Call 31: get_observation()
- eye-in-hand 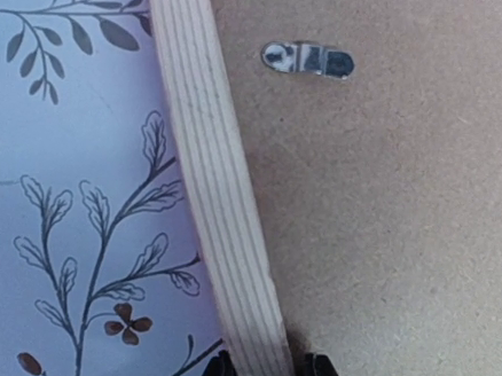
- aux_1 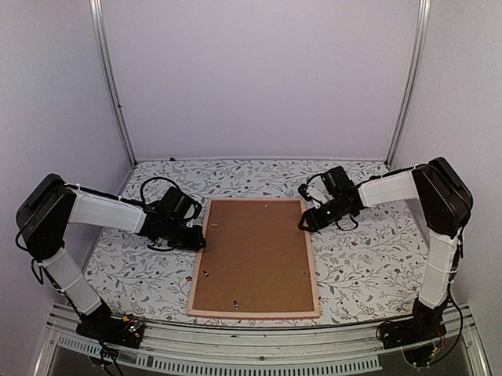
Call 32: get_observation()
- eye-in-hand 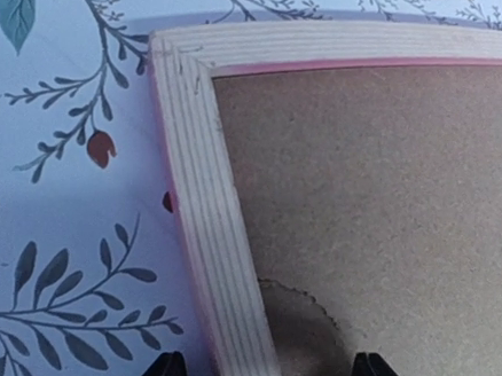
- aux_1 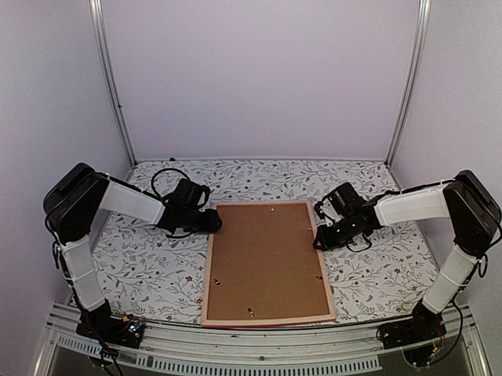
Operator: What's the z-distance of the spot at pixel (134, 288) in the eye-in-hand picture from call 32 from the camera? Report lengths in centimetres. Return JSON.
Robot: {"result_cm": 10.0}
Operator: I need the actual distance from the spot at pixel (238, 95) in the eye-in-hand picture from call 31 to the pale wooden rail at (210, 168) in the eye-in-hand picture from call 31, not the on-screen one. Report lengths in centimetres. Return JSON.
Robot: {"result_cm": 2.4}
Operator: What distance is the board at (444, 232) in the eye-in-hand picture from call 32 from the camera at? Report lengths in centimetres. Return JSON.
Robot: {"result_cm": 11.7}
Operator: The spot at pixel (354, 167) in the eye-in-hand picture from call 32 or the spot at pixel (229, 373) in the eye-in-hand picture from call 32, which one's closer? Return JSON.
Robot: {"result": "spot at pixel (229, 373) in the eye-in-hand picture from call 32"}
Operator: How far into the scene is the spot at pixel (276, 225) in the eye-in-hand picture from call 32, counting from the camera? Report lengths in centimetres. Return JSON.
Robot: {"result_cm": 10.6}
